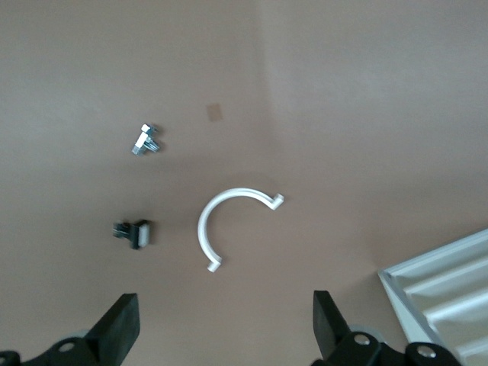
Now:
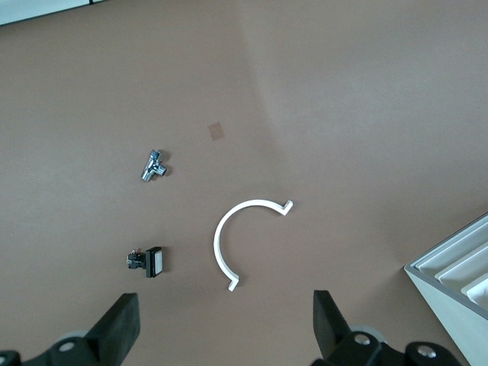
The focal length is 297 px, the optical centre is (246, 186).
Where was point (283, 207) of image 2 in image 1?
[272, 199]
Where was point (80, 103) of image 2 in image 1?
[71, 61]
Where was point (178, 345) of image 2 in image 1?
[156, 310]
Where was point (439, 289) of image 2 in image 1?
[406, 304]
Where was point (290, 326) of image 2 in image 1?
[262, 308]
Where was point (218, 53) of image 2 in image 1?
[227, 25]
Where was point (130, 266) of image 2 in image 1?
[115, 235]
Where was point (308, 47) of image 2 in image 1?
[327, 32]
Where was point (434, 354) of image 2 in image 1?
on the gripper
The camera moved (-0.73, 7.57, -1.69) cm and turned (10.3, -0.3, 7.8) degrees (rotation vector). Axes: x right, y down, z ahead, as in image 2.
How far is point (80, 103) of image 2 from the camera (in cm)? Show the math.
Same point in image 1: (71, 61)
Lens distortion: small
With the camera's turn undone = (71, 61) rotated by (-10.3, 0.3, -7.8) degrees = (71, 143)
Parallax in y = 143 - 103 = 40 px
Pixels from centre = 143 - 186 = -43 px
Depth = (focal length · move down - pixels from centre · move ahead) / parallax = (297 · 7.57 - (-43) · (-1.69)) / 40 = (2248.29 - 72.67) / 40 = 2175.62 / 40 = 54.4 cm
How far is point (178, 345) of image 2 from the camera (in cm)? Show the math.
Same point in image 1: (156, 310)
Lens distortion: small
With the camera's turn undone = (156, 310) rotated by (-10.3, 0.3, -7.8) degrees = (172, 391)
Parallax in y = 391 - 345 = 46 px
Pixels from centre = 391 - 186 = 205 px
Depth = (focal length · move down - pixels from centre · move ahead) / parallax = (297 · 7.57 - 205 · (-1.69)) / 46 = (2248.29 - (-346.45)) / 46 = 2594.74 / 46 = 56.4 cm
